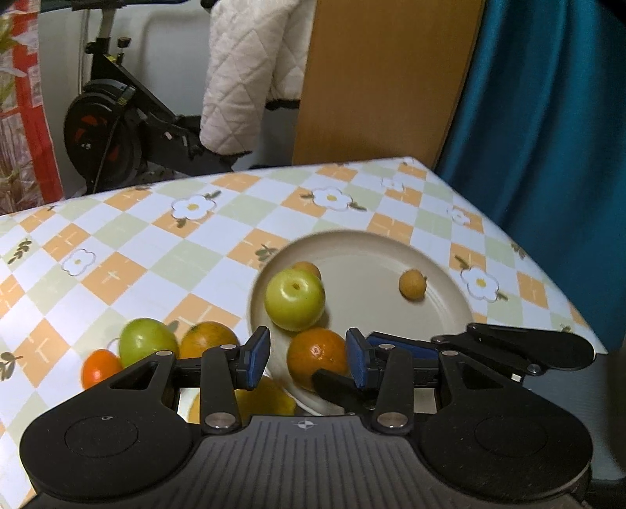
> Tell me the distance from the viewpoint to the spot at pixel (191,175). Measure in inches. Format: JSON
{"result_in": 38.0}
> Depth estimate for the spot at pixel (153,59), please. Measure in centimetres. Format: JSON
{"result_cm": 89.9}
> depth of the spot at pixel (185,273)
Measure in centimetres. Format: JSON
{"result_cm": 25.9}
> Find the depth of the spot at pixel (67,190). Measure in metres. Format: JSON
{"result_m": 0.984}
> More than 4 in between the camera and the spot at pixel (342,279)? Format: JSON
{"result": true}
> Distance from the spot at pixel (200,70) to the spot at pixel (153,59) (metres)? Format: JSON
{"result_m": 0.242}
